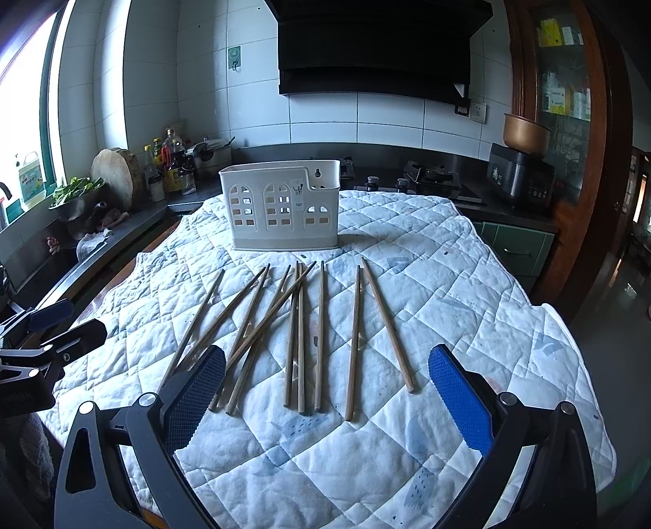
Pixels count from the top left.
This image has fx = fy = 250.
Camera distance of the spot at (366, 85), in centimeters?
86.5 centimeters
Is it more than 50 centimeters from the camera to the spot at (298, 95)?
yep
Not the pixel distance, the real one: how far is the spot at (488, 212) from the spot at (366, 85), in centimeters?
75.2 centimeters
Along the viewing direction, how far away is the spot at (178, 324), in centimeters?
28.0 centimeters
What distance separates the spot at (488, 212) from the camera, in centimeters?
69.5 centimeters
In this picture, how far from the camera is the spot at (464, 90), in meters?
0.789 meters
